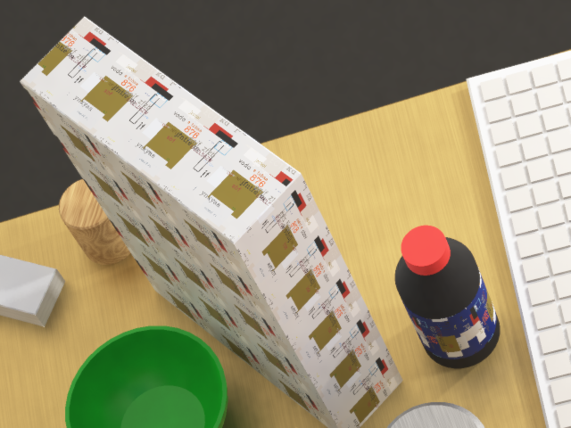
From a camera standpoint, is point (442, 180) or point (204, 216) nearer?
point (204, 216)

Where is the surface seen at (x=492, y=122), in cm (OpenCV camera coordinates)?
(14.8, -6.5, 174.4)

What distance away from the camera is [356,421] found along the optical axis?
1.661 m

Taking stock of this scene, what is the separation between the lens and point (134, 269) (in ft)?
5.834

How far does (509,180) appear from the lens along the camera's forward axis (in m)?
1.716

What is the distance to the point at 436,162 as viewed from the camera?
175.8 cm

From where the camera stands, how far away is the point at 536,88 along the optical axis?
175.0 cm

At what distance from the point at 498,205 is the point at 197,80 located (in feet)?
4.005

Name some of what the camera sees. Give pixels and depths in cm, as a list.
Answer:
- box (216,225): 143.3 cm

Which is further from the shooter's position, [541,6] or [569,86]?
[541,6]

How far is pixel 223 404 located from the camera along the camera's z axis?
1653 millimetres

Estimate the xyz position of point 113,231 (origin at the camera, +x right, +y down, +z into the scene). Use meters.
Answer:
(-0.123, 0.013, 1.754)

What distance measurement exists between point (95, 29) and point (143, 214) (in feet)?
0.410

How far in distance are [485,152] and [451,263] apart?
16.9 centimetres

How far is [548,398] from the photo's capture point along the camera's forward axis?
1.630 m

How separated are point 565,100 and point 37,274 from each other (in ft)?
1.314

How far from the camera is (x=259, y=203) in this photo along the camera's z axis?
4.700ft
